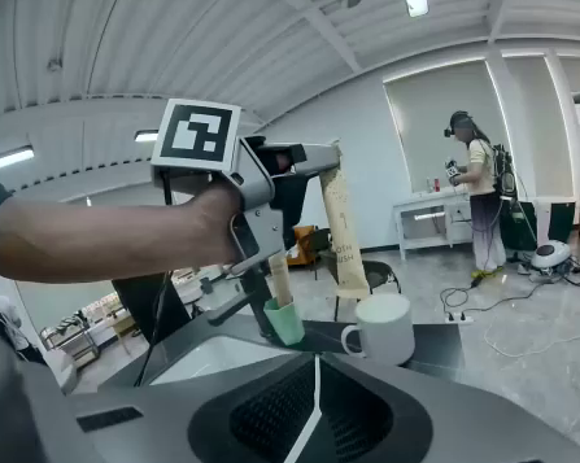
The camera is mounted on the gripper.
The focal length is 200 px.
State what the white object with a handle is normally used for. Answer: holding drinks
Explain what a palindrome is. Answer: A palindrome is a word or phrase that reads the same forwards and backwards.
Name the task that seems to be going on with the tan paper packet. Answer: handling it with a gripper
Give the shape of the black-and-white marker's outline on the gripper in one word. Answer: square
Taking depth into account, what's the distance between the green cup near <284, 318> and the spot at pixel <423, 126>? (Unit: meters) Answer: approx. 3.1m
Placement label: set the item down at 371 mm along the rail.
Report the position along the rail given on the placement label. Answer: 371 mm
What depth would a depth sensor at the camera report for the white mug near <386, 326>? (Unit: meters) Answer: approx. 0.2m
